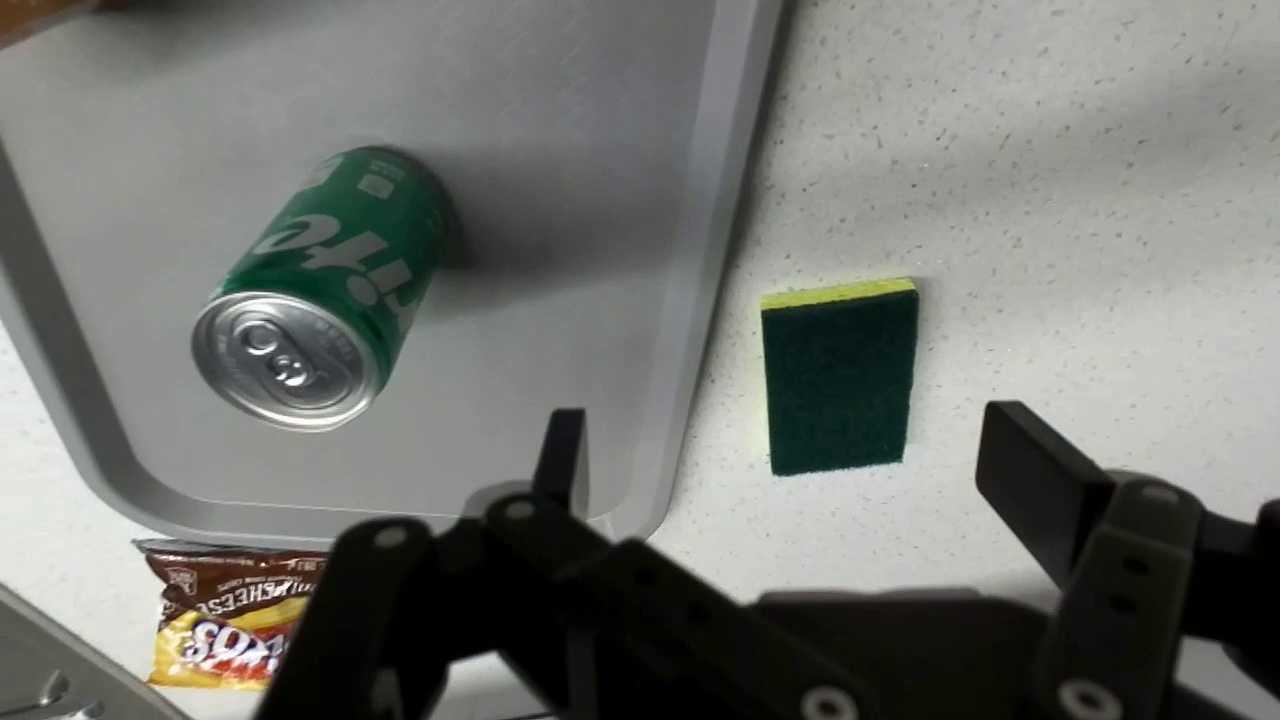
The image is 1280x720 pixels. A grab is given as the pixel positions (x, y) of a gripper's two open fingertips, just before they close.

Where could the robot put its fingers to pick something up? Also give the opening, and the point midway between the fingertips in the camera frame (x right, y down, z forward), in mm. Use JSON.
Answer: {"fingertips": [[744, 390], [924, 367]], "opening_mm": 90, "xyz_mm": [94, 14, 367]}

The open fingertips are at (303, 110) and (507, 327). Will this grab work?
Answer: No

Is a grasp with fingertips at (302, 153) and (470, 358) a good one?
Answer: No

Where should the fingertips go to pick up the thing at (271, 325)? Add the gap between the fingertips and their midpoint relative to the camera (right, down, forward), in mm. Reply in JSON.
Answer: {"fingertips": [[197, 250], [426, 360]], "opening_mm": 77, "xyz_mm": [-108, -14, 242]}

